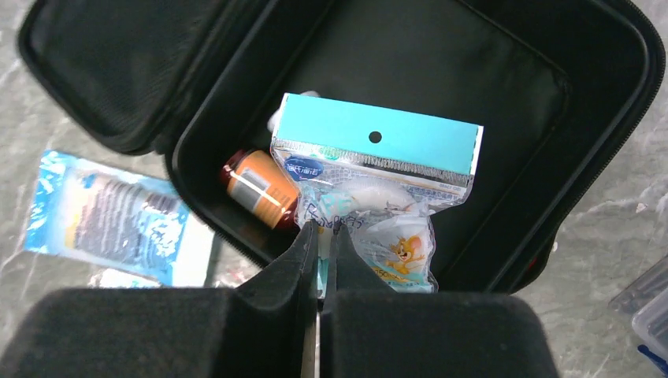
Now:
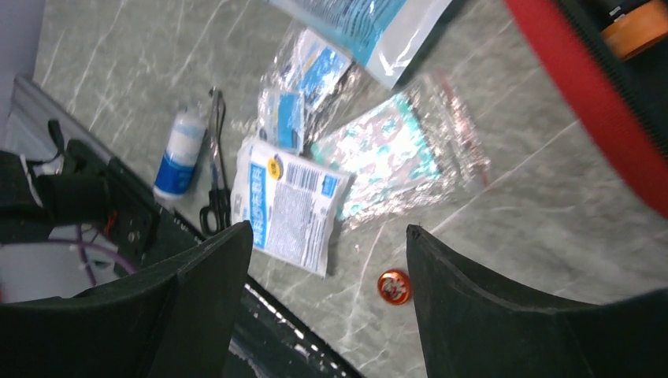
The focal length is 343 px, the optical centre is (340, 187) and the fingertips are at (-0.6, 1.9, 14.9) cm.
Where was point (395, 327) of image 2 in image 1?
out of view
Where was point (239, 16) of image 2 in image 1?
[31, 271]
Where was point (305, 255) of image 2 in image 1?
out of view
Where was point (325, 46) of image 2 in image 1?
[133, 277]
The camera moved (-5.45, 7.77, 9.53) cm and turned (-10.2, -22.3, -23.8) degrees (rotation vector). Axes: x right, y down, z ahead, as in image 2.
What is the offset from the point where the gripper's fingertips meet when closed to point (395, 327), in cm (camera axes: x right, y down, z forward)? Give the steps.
Match in image 1: out of view, so can't triangulate
Depth by eye ≈ 26.2 cm
Right of the camera = (x - centre x) × depth / focal length = (395 - 340) × 26.2 / 343 = 4.2 cm
Down from the camera = (y - centre y) × depth / focal length = (327 - 187) × 26.2 / 343 = 10.7 cm
From the fingertips = (right, down, depth) - fingertips = (4.2, 10.7, 26.2) - (-0.6, 1.9, 14.9) = (4.8, 8.8, 11.3) cm
Is that point where the fingertips would close? no
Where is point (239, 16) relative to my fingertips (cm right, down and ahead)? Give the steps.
Match in image 1: (31, 271)
Lens distortion: small
Corrected for the turn = (31, 271) rotated by (10.2, 22.3, 23.8) degrees = (220, 119)
Parallax in y = 119 - 16 = 103 px
Pixels from centre = 119 - 187 = -68 px
Depth = (focal length × move down - pixels from centre × move ahead) / parallax = (343 × 7.77 - (-68) × 9.53) / 103 = (2665.11 - (-648.04)) / 103 = 3313.15 / 103 = 32.2 cm
Right of the camera = (x - centre x) × depth / focal length = (239 - 340) × 32.2 / 343 = -9.5 cm
Down from the camera = (y - centre y) × depth / focal length = (16 - 187) × 32.2 / 343 = -16.1 cm
From the fingertips = (right, down, depth) - fingertips = (-9.5, -16.1, 32.2) - (-0.6, 1.9, 14.9) = (-8.9, -18.0, 17.3) cm
Is that point where the fingertips would close? no
